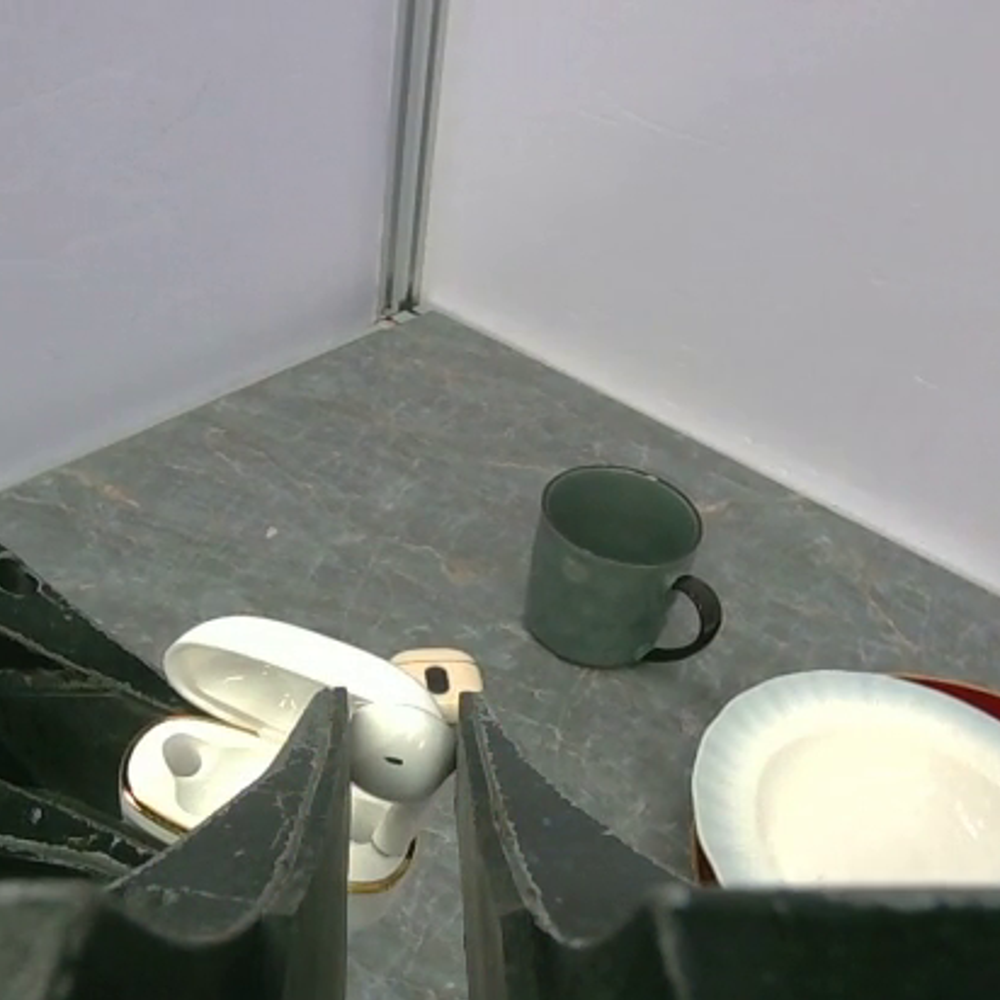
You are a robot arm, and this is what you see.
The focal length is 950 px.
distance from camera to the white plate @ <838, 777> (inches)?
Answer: Roughly 18.9 inches from the viewpoint.
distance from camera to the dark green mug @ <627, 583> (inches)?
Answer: Roughly 19.9 inches from the viewpoint.
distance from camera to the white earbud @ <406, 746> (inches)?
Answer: Roughly 5.7 inches from the viewpoint.
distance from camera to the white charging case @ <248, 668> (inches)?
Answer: Roughly 6.6 inches from the viewpoint.
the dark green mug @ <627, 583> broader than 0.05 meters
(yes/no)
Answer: yes
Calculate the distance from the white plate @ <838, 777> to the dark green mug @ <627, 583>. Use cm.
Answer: The distance is about 14.5 centimeters.
